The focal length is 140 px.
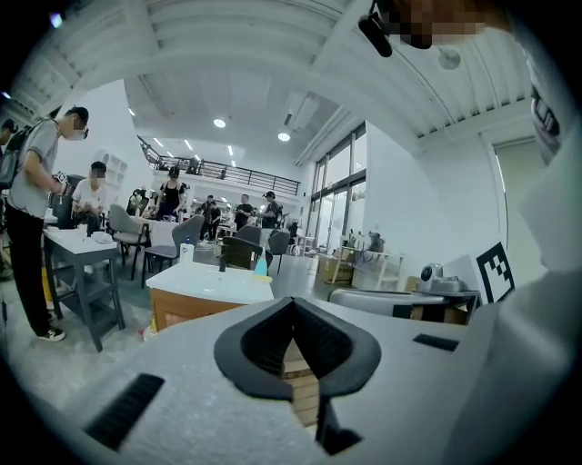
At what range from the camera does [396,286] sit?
157.6cm

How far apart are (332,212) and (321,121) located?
3.591 meters

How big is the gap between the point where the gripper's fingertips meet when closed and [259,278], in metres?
0.750

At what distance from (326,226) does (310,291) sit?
2987mm

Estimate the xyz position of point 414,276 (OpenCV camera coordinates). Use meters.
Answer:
(1.806, 0.684, 1.547)

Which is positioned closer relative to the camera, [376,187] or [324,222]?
[376,187]

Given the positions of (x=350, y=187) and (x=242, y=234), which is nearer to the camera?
(x=242, y=234)

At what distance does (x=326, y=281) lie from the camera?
8.043ft

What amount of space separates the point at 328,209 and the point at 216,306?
15.209 feet

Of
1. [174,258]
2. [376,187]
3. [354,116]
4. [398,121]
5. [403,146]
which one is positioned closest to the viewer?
[174,258]

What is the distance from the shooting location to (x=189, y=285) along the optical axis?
54.1 centimetres

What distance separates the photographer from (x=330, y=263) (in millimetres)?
2466

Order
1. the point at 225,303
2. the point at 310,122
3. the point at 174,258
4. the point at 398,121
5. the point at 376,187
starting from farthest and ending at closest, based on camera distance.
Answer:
the point at 310,122 > the point at 376,187 > the point at 398,121 > the point at 174,258 > the point at 225,303

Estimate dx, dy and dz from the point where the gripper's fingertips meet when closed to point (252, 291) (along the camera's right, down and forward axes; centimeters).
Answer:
(-20.7, 26.7, 55.9)

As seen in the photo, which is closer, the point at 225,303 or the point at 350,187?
the point at 225,303

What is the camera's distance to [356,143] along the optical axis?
3725 mm

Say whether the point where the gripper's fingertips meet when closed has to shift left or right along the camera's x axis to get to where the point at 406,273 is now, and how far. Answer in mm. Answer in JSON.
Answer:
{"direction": "right", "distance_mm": 1757}

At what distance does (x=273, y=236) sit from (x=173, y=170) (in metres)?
2.006

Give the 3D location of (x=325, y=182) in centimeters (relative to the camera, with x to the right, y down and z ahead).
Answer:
(138.8, -192.5, 525.2)

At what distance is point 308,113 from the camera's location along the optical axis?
3.939 metres

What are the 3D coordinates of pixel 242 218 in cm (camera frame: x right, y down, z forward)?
(-119.4, -28.6, 329.6)

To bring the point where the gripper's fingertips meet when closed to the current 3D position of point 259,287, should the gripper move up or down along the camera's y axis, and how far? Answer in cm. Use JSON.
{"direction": "down", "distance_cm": 27.1}

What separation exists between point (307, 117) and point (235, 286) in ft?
18.714

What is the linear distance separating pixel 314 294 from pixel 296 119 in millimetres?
5654

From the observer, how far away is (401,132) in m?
1.360

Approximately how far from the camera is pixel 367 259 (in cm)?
170.1

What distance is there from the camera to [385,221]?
222.5 cm
